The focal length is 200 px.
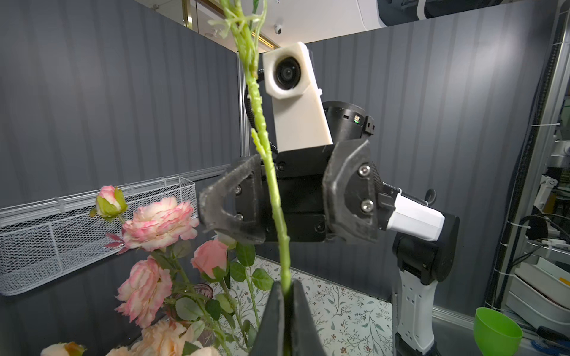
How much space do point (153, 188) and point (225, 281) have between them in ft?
1.466

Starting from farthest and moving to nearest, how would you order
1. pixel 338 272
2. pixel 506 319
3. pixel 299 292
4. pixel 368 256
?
pixel 338 272 > pixel 368 256 > pixel 506 319 > pixel 299 292

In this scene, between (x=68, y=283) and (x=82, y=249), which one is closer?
(x=82, y=249)

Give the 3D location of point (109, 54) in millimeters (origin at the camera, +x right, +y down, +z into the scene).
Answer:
(-451, -298, 513)

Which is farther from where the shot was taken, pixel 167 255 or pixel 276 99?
pixel 167 255

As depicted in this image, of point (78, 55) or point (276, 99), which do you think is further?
point (78, 55)

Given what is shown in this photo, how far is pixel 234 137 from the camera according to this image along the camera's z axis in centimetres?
96.2

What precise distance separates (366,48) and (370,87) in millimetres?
125

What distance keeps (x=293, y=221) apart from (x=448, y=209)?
0.764 meters

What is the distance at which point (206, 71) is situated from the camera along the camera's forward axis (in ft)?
2.548

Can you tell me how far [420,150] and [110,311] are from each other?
1.079 metres

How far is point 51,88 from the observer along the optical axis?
432 millimetres

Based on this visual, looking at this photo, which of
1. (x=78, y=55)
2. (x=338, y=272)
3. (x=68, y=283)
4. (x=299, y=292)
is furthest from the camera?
(x=338, y=272)

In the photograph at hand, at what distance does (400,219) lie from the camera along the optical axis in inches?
12.62

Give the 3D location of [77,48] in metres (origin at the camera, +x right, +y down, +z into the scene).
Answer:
(-0.479, -0.282, 0.461)

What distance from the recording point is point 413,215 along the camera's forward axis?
33.0cm

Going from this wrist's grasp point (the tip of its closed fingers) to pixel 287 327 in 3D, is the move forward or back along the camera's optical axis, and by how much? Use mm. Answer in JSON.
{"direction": "back", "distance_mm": 18}

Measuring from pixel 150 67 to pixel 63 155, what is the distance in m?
0.317

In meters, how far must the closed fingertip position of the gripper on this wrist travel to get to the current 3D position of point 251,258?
0.303

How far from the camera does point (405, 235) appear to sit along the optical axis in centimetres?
40.4

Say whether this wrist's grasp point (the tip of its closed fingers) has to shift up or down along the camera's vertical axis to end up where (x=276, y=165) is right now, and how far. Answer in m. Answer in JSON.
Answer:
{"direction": "up", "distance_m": 0.060}

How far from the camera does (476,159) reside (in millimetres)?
626

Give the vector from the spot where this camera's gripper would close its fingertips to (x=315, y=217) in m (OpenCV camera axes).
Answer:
(0.024, -0.023, 0.058)

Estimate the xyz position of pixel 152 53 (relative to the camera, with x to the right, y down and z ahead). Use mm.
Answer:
(-400, -352, 600)

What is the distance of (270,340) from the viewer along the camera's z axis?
6.1 cm

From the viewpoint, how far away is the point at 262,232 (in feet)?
0.530

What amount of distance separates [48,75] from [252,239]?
61.0cm
